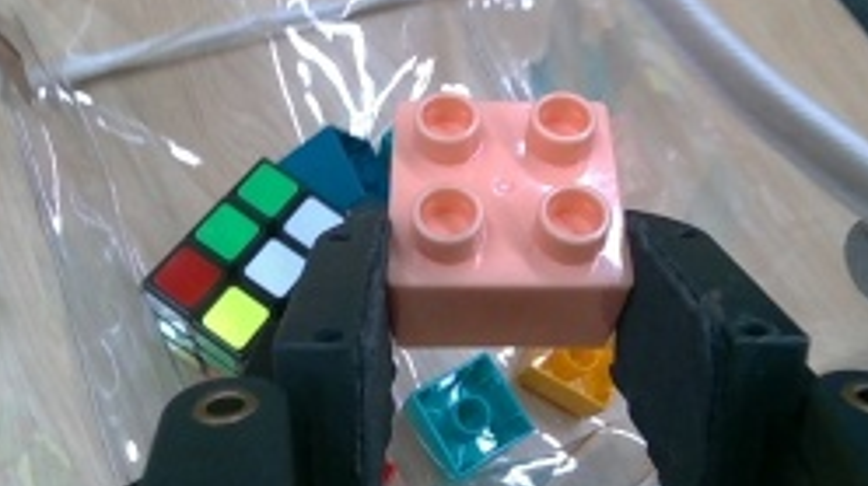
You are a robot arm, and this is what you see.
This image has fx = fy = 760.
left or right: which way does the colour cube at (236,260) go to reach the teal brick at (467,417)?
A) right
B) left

A

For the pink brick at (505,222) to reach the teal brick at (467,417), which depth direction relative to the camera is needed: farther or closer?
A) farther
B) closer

A

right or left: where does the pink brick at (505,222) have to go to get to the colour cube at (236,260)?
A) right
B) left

B

